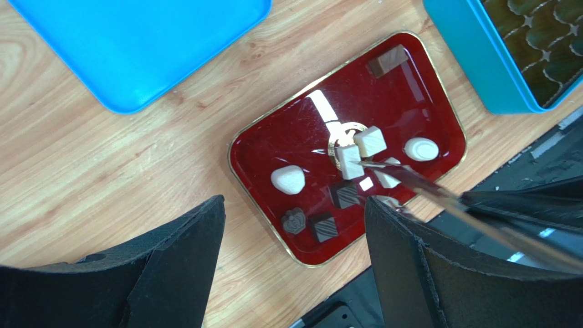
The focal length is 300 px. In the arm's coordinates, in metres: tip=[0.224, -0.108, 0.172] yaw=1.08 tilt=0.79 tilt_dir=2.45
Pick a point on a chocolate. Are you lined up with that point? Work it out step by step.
Chocolate: at (287, 179)
Where the gripper would land if lowered vertically: (263, 169)
Error right in the image ≈ 0.022 m
Error up in the image ≈ -0.009 m
Image right, in the arm's axes = (cos(yaw), sin(yaw)) = (cos(1.08), sin(1.08)) = (0.471, 0.882)
Image up, in the arm's axes = (-sin(yaw), cos(yaw)) = (-0.882, 0.471)
Move = error right × image right + error up × image up = 0.022 × (0.471, 0.882) + (-0.009) × (-0.882, 0.471) = (0.018, 0.015) m
Target = tip + move = (0.224, -0.108) + (0.018, 0.015) = (0.242, -0.093) m
Length of the move = √(0.018² + 0.015²) = 0.023 m
Lined up (within 0.02 m)? 0.023 ≥ 0.02, so no
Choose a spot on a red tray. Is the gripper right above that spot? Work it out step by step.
Red tray: at (273, 136)
Where the gripper would land if lowered vertically: (263, 169)
Error right in the image ≈ 0.009 m
Error up in the image ≈ 0.033 m
Image right, in the arm's axes = (cos(yaw), sin(yaw)) = (cos(1.08), sin(1.08)) = (0.471, 0.882)
Image up, in the arm's axes = (-sin(yaw), cos(yaw)) = (-0.882, 0.471)
Move = error right × image right + error up × image up = 0.009 × (0.471, 0.882) + 0.033 × (-0.882, 0.471) = (-0.025, 0.023) m
Target = tip + move = (0.224, -0.108) + (-0.025, 0.023) = (0.199, -0.085) m
Length of the move = √((-0.025)² + 0.023²) = 0.034 m
Lined up (within 0.02 m)? 0.034 ≥ 0.02, so no
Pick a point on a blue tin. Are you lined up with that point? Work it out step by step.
Blue tin: at (472, 61)
Where the gripper would land if lowered vertically: (263, 169)
Error right in the image ≈ 0.229 m
Error up in the image ≈ 0.119 m
Image right, in the arm's axes = (cos(yaw), sin(yaw)) = (cos(1.08), sin(1.08)) = (0.471, 0.882)
Image up, in the arm's axes = (-sin(yaw), cos(yaw)) = (-0.882, 0.471)
Move = error right × image right + error up × image up = 0.229 × (0.471, 0.882) + 0.119 × (-0.882, 0.471) = (0.003, 0.258) m
Target = tip + move = (0.224, -0.108) + (0.003, 0.258) = (0.227, 0.150) m
Length of the move = √(0.003² + 0.258²) = 0.258 m
Lined up (within 0.02 m)? 0.258 ≥ 0.02, so no
